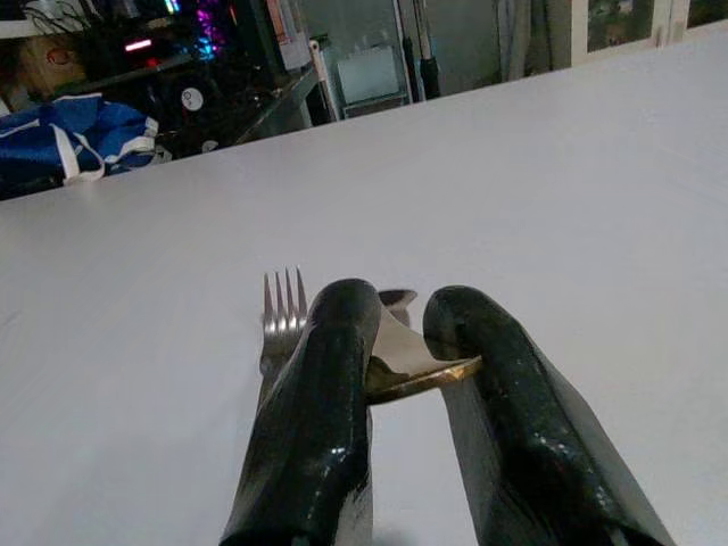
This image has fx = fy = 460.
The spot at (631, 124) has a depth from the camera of 38cm.
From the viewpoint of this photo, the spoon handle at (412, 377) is 7cm away.
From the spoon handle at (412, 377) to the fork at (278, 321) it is 16cm.
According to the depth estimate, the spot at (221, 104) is 97cm from the camera.
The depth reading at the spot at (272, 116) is 103cm.
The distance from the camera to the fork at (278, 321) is 23cm.
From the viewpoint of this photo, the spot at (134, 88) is 93cm away.
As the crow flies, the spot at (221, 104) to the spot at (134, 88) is 17cm.
